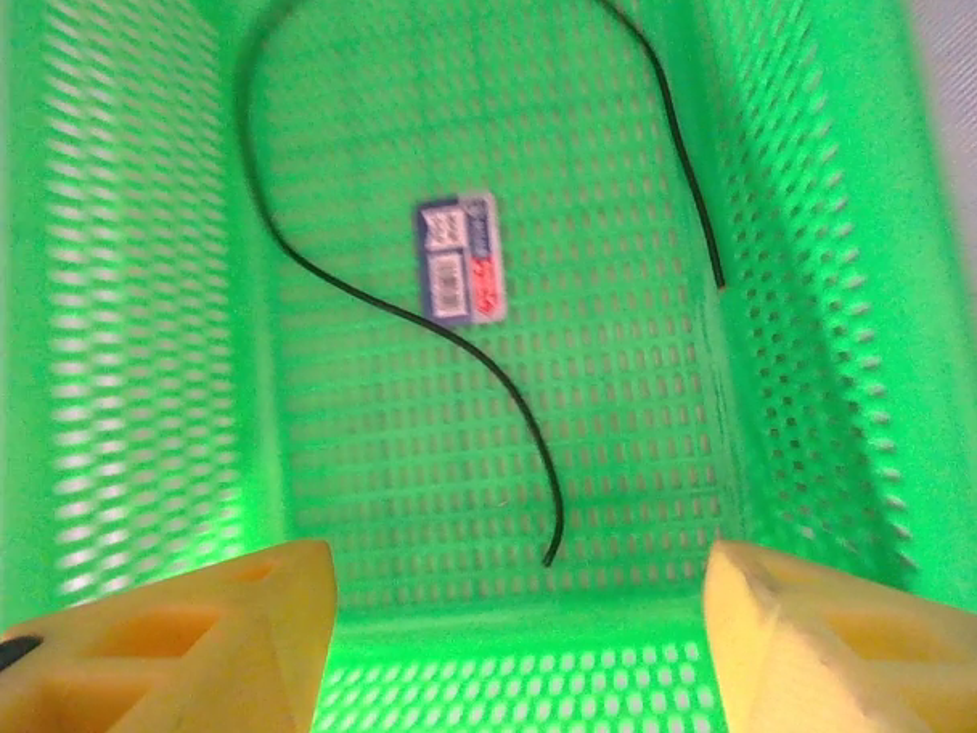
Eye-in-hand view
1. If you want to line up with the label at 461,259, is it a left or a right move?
left
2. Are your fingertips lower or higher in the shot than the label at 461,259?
lower
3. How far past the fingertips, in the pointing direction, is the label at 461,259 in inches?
around 7.1 inches
